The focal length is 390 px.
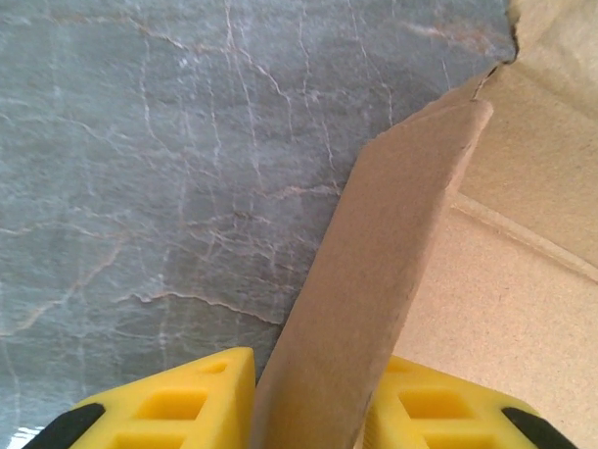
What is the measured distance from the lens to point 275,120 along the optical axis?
11.4 cm

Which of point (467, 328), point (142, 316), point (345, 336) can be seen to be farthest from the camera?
point (467, 328)

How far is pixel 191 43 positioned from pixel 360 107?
5.3 centimetres

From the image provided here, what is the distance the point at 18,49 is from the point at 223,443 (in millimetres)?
108

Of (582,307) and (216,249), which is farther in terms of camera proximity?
(582,307)

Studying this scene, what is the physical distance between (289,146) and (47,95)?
6.6cm

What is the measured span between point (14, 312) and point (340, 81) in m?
0.111

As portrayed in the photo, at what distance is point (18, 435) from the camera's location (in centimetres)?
9.9

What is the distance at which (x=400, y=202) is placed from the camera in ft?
0.273

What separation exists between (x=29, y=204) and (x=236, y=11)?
78 mm

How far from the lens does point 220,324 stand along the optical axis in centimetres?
11.0

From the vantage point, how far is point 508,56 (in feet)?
0.430

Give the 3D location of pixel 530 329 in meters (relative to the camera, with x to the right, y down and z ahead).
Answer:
(0.084, 0.038, 0.140)

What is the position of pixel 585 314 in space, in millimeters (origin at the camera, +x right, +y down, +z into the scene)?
(108, 34, 145)

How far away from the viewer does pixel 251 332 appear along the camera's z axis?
11.2 cm

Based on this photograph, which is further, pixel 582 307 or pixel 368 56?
pixel 582 307

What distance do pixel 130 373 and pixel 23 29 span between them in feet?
0.312

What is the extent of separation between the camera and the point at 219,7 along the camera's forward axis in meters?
0.110

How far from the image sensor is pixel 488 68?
0.426 feet

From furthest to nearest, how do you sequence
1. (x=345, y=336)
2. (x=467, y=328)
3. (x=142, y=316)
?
(x=467, y=328), (x=142, y=316), (x=345, y=336)

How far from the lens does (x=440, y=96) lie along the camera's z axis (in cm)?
12.5

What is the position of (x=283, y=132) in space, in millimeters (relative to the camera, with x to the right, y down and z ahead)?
(-5, -27, 114)

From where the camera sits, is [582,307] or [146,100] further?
[582,307]
